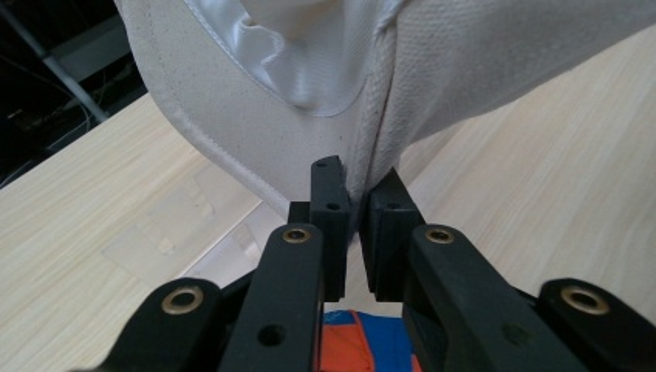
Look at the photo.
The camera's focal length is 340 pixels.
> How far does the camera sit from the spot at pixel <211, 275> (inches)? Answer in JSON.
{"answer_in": 10.4}
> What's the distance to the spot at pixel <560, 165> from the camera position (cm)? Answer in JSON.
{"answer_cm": 26.6}
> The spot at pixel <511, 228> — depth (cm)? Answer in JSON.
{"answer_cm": 24.1}
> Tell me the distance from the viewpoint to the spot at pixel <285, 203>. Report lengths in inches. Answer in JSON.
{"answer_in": 6.7}
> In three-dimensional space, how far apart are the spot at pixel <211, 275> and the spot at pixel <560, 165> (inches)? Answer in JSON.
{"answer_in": 11.4}
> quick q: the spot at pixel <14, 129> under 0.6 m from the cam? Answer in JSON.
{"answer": false}
